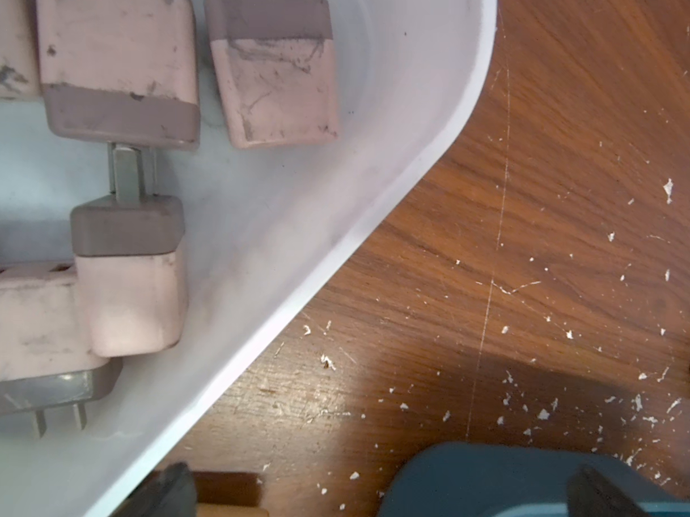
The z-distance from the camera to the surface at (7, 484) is 14.2 cm.
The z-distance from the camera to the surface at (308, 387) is 20.1 cm.
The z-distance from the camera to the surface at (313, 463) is 21.4 cm.
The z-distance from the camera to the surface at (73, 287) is 13.3 cm.
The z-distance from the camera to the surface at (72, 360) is 13.9 cm.
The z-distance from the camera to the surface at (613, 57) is 19.9 cm.
